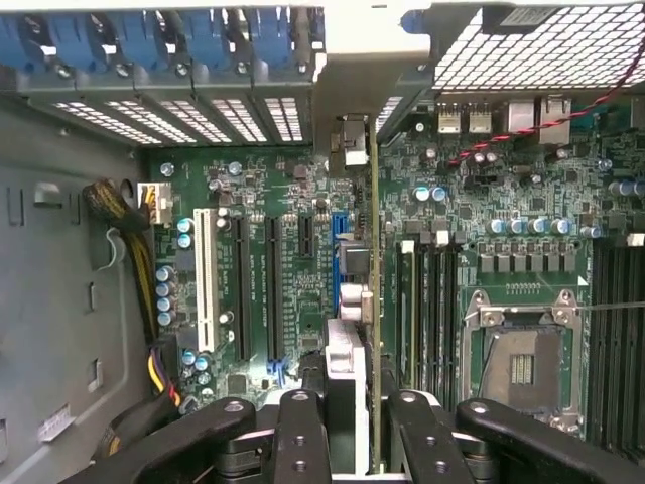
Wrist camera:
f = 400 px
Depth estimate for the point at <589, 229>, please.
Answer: About 24.3 centimetres.
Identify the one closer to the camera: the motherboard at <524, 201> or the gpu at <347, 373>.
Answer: The gpu.
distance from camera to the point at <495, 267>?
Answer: About 24.7 centimetres.
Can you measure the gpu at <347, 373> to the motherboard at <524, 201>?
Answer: About 18.8 centimetres.
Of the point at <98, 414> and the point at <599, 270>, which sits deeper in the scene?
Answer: The point at <599, 270>.
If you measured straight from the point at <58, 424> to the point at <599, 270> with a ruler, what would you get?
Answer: About 30.3 centimetres.
